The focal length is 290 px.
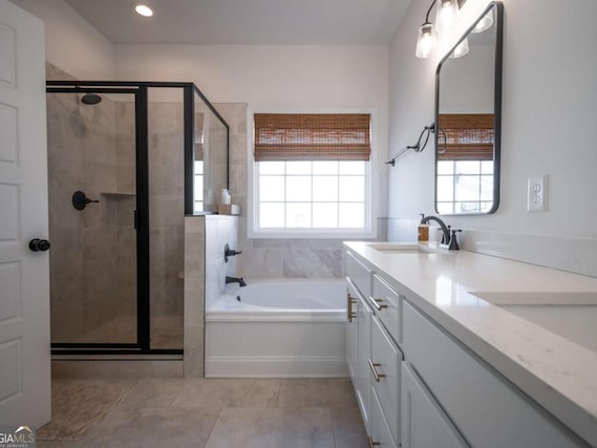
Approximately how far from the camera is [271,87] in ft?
9.13

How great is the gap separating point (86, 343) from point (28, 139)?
1402 millimetres

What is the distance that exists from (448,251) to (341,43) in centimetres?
229

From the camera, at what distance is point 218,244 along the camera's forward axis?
2246 millimetres

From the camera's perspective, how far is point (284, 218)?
9.57 feet

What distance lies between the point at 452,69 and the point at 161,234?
2.28m

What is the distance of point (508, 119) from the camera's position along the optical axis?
115 cm

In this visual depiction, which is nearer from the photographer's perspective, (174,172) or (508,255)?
(508,255)

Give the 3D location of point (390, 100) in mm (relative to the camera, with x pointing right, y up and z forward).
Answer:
(878, 1173, 2693)

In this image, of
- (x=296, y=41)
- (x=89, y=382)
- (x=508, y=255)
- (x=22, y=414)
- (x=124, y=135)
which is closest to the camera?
(x=508, y=255)

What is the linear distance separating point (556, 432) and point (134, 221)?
7.45 ft

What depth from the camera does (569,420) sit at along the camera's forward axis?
0.90ft

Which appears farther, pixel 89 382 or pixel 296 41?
pixel 296 41

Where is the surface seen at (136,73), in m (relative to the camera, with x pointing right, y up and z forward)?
(-1.58, 1.47, 2.83)

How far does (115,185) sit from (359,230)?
2.16m

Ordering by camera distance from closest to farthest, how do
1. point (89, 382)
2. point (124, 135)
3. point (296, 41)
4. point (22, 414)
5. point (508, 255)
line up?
point (508, 255)
point (22, 414)
point (89, 382)
point (124, 135)
point (296, 41)

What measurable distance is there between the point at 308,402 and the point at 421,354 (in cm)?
128

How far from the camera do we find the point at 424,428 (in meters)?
0.64

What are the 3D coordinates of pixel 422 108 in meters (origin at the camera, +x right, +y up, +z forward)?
(0.87, 0.81, 1.98)

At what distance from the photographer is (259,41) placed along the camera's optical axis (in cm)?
272

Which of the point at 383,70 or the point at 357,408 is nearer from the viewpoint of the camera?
the point at 357,408

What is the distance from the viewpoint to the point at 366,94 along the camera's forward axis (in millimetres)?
2767

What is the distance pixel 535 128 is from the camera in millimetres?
1004
